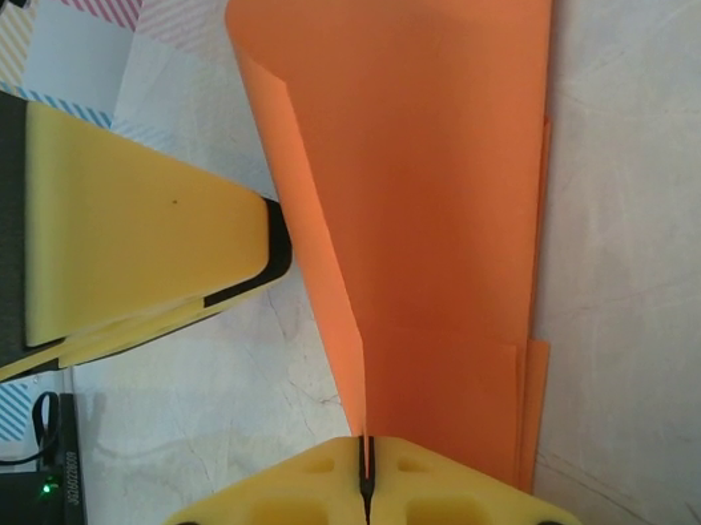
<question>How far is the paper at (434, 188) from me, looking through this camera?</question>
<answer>about 0.099 m</answer>
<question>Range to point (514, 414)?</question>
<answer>about 0.083 m</answer>
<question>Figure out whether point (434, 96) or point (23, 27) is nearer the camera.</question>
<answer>point (434, 96)</answer>
